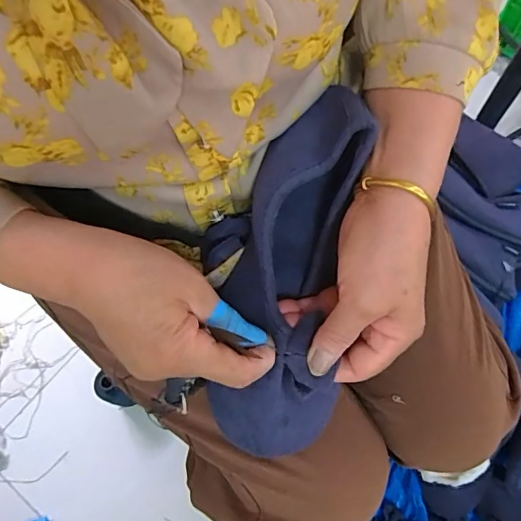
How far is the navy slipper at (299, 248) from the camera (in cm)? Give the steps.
Edges: (330, 87), (276, 457)
Physical size parallel to the image plane ≈ 25.3 cm
Size in pixels = sqrt((330 - 276)^2 + (457 - 87)^2) = 374 px
Focal length ≈ 460 px
Distance from the camera = focal length * physical size / size in pixels = 460 * 25.3 / 374 = 31.1 cm
